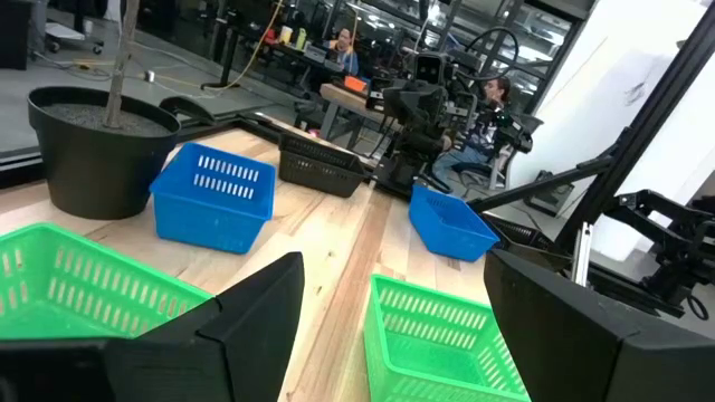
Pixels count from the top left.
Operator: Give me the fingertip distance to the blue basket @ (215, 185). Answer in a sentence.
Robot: The distance from the fingertips to the blue basket @ (215, 185) is 42.7 cm.
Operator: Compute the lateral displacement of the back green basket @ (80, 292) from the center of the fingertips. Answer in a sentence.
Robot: The left/right gap between the gripper fingers and the back green basket @ (80, 292) measures 20.4 cm to the left.
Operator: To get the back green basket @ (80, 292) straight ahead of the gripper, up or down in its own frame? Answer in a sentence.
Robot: In gripper coordinates, pointing straight at the back green basket @ (80, 292) requires the gripper to move down.
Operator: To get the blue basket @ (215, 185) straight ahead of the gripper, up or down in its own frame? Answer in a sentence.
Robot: To aim directly at the blue basket @ (215, 185), the end effector must shift, in its own frame, down.
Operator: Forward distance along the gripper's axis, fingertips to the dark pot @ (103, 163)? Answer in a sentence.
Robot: Only counting the approach direction, the dark pot @ (103, 163) is forward of the fingertip plane by 21.2 cm.
